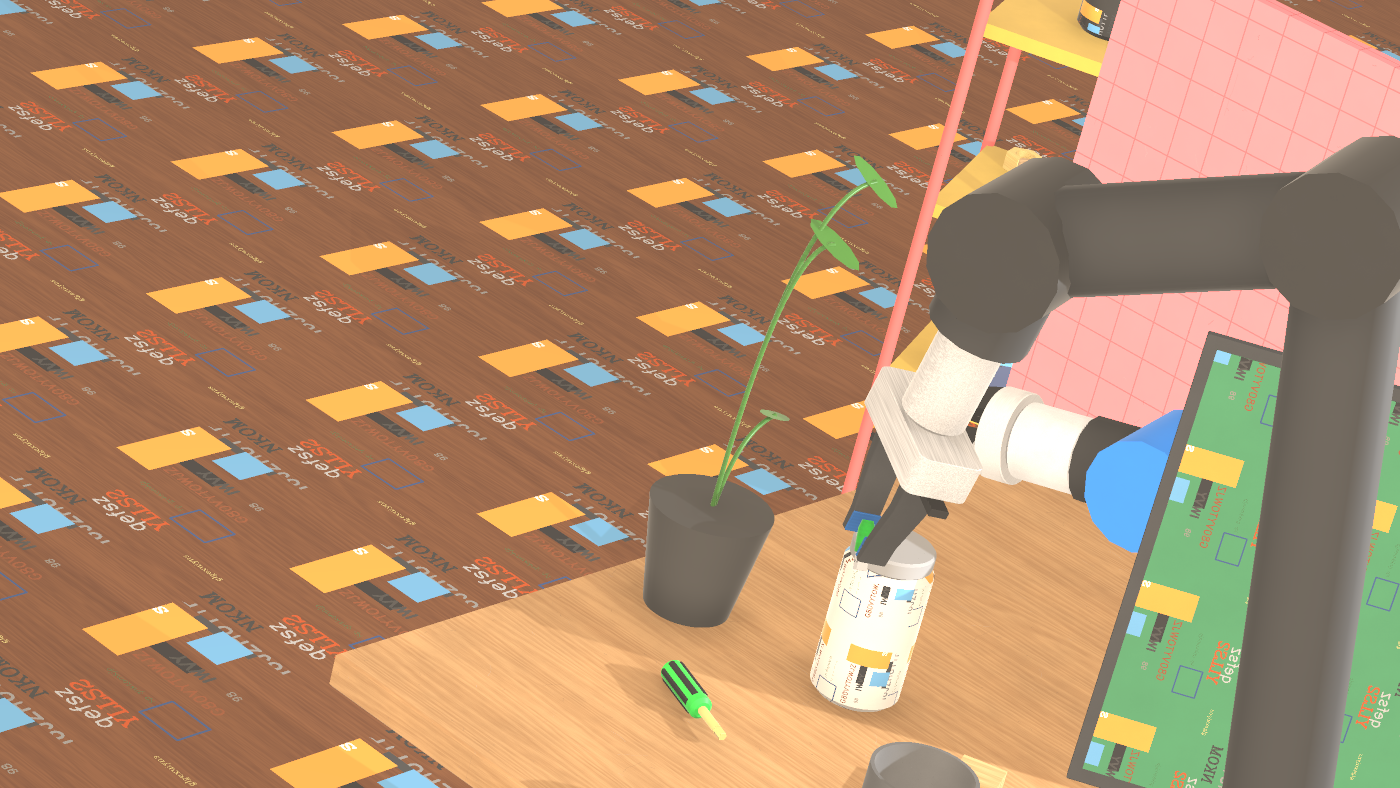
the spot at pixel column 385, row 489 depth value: 488 cm
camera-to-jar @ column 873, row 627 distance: 311 cm
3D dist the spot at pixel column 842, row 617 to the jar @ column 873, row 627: 3 cm
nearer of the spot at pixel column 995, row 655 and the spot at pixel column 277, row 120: the spot at pixel column 995, row 655
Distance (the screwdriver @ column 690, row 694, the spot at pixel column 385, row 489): 185 cm
